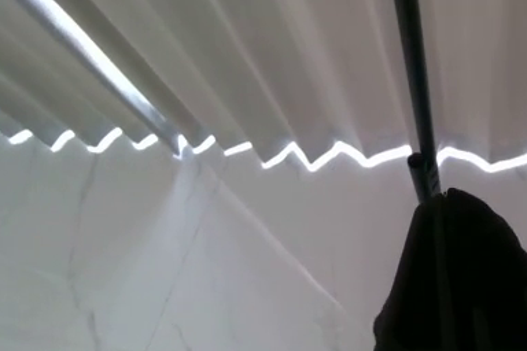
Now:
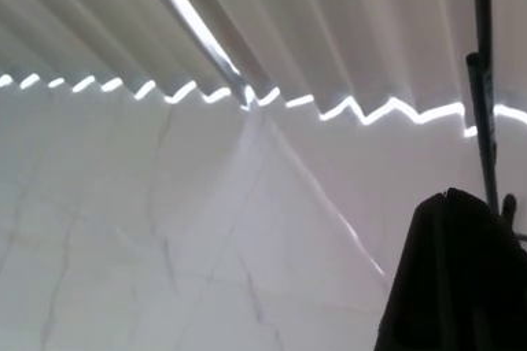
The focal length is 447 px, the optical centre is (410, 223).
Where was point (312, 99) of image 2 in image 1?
[251, 146]
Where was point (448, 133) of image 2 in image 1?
[398, 177]
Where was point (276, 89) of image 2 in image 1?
[211, 137]
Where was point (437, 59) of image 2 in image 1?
[379, 108]
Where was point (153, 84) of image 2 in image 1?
[71, 134]
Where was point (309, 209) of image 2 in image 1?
[252, 269]
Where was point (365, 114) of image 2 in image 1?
[310, 160]
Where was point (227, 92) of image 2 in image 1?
[155, 140]
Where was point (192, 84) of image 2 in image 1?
[118, 131]
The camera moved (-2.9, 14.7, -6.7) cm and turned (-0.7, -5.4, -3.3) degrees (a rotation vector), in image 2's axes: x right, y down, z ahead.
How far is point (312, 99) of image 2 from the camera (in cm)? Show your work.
Same point in image 1: (251, 146)
Lens distortion: small
Corrected for the turn = (251, 146) rotated by (0.7, 5.4, 3.3) degrees = (301, 135)
Parallax in y = 135 − 99 = 36 px
Pixels from centre = 135 − 223 = -88 px
Depth = (focal length × move down − pixels from centre × move ahead) / parallax = (447 × 14.7 − (-88) × (-6.7)) / 36 = (6570.9 − 589.6) / 36 = 5981.3 / 36 = 166.1 cm
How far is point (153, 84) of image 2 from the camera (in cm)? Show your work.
Same point in image 1: (71, 134)
Lens distortion: too large to triangulate
Depth ≈ 185.3 cm
